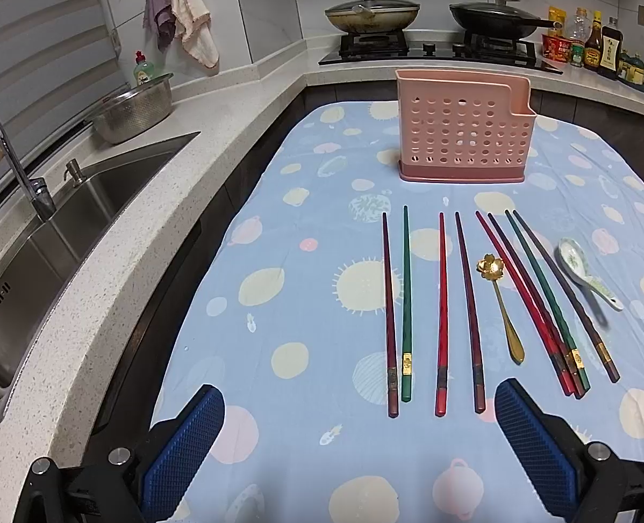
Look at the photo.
Can you tell me which is farther away, point (466, 40) or point (366, 295)? Point (466, 40)
Checking: how far is point (406, 321) from point (116, 169)? 688 mm
What is the depth value of point (193, 409)? 91 mm
Estimate the distance from the camera to point (406, 321). 270 mm
How far from point (466, 40) is point (366, 295)? 1175 mm
So which is further, point (116, 169) or point (390, 135)? Point (116, 169)
